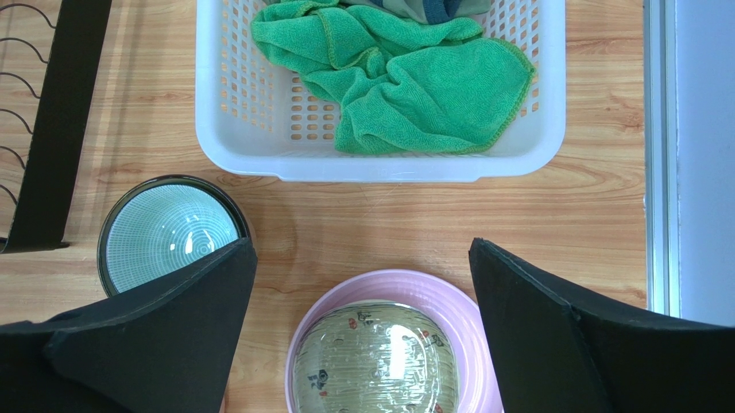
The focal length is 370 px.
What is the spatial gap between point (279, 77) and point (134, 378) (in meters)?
0.327

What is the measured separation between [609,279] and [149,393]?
0.398 metres

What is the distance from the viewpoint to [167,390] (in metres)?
0.084

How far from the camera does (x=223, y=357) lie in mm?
116

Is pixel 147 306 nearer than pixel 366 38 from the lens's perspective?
Yes

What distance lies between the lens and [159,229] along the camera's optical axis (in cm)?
32.1

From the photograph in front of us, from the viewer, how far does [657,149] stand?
14.42 inches

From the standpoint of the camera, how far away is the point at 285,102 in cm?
36.3

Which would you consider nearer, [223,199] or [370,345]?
[223,199]

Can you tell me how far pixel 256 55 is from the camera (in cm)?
32.6

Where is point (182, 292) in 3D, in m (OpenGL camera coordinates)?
(-0.045, -0.022, -0.091)

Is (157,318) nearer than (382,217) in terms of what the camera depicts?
Yes

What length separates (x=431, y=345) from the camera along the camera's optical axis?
34.6 cm

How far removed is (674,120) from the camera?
1.279ft

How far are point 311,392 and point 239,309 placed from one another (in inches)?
9.93

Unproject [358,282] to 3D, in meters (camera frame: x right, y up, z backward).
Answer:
(-0.004, -0.070, -0.336)

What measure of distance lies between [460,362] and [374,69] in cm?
28.2

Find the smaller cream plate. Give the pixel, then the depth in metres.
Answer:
[373, 357], 0.347 metres
